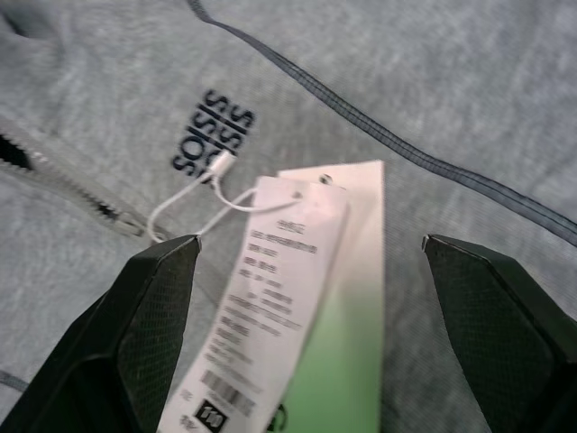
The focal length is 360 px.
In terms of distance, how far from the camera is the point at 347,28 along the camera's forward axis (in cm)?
13.7

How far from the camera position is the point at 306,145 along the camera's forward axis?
0.439ft

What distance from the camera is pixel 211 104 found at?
145 millimetres

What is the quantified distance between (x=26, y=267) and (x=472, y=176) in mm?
189

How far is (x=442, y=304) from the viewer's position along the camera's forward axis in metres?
0.09

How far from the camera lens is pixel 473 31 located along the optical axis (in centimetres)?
11.8

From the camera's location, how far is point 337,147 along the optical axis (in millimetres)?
130

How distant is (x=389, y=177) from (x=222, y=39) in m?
0.09

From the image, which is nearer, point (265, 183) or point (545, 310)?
point (545, 310)

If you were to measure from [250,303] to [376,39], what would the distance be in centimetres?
10.7

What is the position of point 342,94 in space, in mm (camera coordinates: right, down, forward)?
(21, -45, 133)

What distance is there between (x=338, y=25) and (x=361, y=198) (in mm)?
72

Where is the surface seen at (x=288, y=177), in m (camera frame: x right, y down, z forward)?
(0.001, -0.015, 0.134)

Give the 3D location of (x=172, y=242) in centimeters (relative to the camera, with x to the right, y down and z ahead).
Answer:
(-3.0, 0.7, 9.5)

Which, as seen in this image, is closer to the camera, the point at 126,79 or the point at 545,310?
the point at 545,310

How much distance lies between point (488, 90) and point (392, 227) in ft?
0.18

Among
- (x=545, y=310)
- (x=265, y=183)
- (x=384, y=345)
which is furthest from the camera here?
(x=265, y=183)

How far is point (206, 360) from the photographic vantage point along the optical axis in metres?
0.12

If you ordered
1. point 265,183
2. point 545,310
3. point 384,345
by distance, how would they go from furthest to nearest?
point 265,183 → point 384,345 → point 545,310

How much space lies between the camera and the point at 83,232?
157 mm

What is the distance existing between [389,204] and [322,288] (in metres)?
0.04

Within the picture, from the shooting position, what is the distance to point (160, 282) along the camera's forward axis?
7.4cm
